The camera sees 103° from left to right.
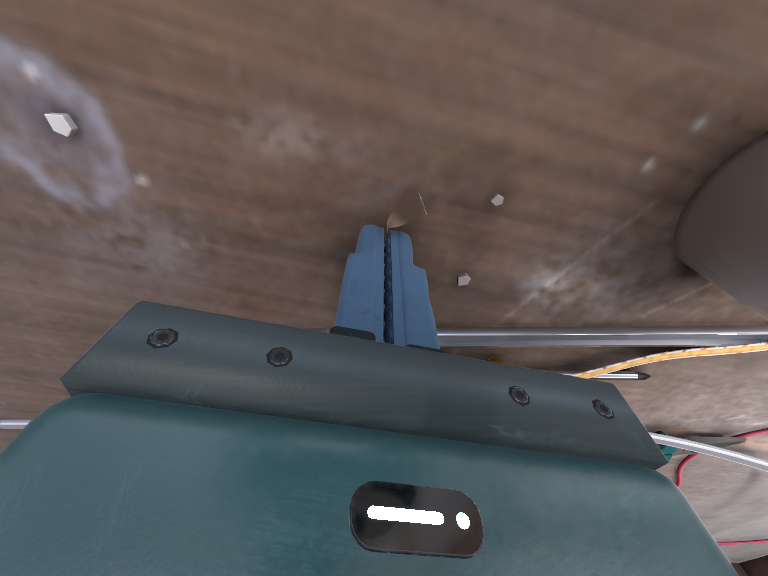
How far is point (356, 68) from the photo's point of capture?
0.12m

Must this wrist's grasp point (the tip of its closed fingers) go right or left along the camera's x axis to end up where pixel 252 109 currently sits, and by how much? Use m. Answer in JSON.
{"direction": "left", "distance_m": 0.053}

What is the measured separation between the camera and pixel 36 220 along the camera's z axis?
15.5 centimetres

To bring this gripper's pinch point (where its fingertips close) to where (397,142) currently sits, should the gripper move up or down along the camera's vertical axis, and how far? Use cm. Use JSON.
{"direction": "up", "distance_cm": 4.2}

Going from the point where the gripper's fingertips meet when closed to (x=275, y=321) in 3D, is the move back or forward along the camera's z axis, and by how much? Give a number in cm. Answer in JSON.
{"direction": "forward", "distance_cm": 4.5}

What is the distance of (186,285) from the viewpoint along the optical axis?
0.18m

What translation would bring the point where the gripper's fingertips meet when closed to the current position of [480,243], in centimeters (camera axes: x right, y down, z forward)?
(5.2, -0.3, 1.1)

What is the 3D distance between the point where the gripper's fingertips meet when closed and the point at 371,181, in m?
0.03

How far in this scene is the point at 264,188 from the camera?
0.14 metres

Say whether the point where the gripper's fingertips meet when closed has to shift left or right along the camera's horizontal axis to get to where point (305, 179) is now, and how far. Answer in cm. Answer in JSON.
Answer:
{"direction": "left", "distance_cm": 3.6}

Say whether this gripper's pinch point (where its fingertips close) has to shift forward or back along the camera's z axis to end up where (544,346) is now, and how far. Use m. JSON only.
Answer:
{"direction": "forward", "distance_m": 0.049}

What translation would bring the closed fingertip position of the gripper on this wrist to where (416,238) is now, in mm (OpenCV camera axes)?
(18, -5, 9)

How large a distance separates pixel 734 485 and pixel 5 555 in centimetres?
57.4

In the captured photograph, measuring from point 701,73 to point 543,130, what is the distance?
0.06 metres

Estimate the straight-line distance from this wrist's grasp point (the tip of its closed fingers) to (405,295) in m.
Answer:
0.05

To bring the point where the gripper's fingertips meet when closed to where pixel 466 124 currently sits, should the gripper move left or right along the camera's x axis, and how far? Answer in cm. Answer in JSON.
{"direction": "right", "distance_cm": 3.5}

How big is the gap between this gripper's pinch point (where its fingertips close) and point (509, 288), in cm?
8.3

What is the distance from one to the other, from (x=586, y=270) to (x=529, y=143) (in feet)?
0.27

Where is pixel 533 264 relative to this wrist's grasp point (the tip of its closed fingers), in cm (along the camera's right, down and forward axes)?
(8.4, 0.8, 1.9)

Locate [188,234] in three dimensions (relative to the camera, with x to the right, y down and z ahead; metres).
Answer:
(-0.102, -0.028, 0.160)
